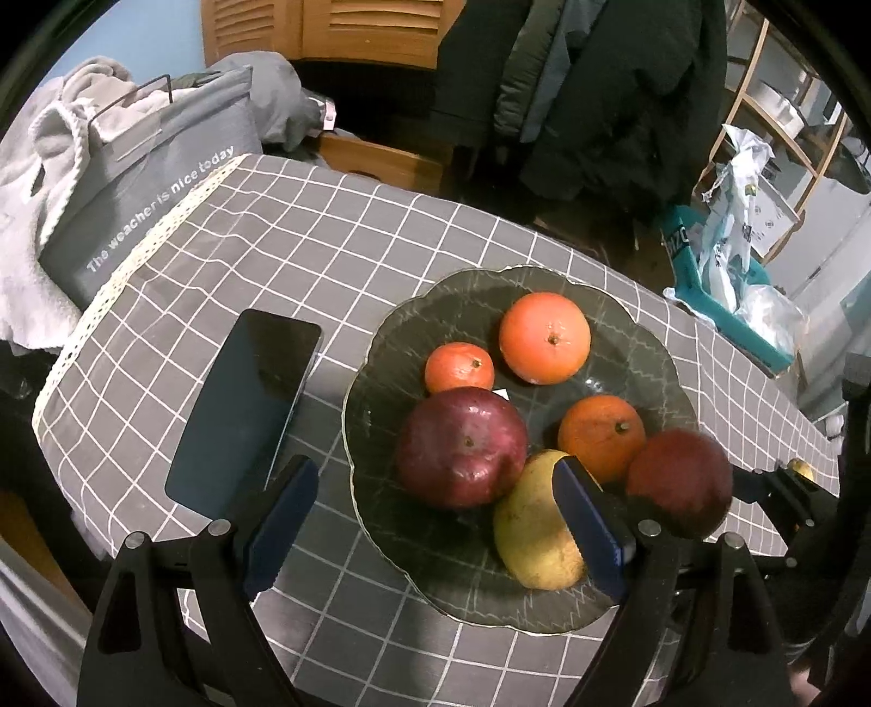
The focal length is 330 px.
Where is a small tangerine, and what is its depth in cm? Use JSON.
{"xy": [459, 367], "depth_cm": 20.4}
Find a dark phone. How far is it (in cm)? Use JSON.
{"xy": [245, 408], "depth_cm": 20.1}
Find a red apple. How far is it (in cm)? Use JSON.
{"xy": [461, 447], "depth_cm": 16.1}
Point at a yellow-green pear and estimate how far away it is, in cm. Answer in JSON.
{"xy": [531, 528], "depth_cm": 14.7}
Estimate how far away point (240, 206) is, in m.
0.28
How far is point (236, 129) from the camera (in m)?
0.28
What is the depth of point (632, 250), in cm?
57.7
